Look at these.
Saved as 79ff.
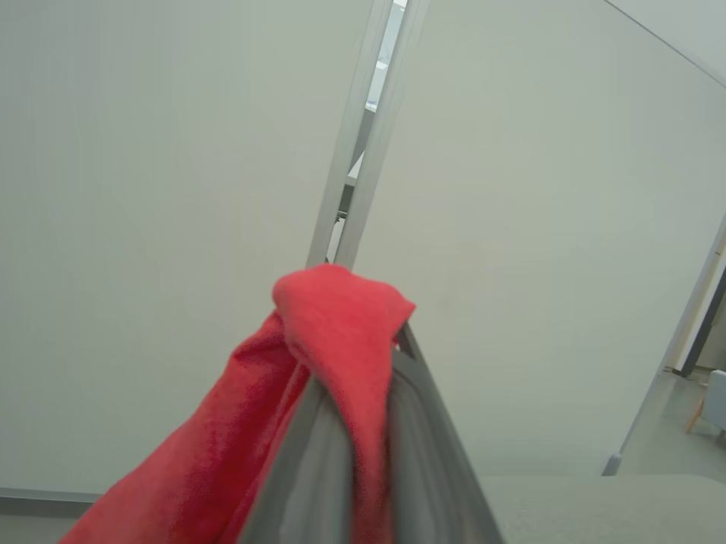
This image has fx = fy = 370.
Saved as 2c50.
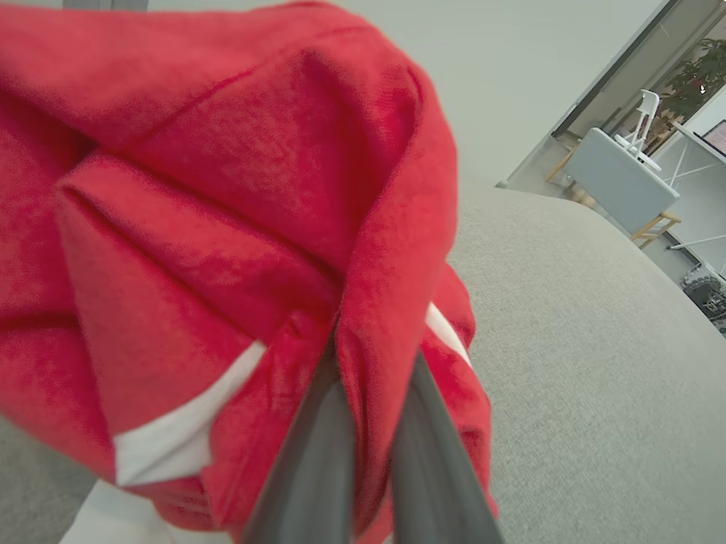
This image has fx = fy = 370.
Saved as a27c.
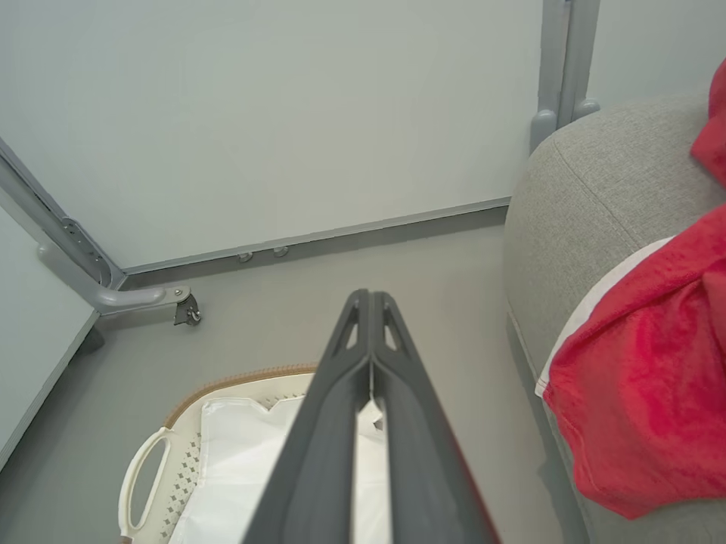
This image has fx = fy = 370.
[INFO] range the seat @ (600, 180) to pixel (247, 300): 682 mm
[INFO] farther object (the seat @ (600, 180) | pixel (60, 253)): pixel (60, 253)
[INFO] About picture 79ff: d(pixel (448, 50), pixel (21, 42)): 641 mm
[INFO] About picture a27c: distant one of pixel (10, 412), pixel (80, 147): pixel (80, 147)
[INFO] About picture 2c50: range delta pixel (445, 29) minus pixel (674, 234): -2349 mm
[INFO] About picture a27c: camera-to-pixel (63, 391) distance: 742 mm
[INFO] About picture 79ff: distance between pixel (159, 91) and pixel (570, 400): 1107 mm
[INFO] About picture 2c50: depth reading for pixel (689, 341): 522 mm
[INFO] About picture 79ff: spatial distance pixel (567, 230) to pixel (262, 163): 649 mm
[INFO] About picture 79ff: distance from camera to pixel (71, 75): 500 mm
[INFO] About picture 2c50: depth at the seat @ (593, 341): 369 mm
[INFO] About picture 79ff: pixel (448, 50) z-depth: 643 mm
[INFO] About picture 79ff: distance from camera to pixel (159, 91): 539 mm
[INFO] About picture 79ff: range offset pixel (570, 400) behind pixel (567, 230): 143 mm
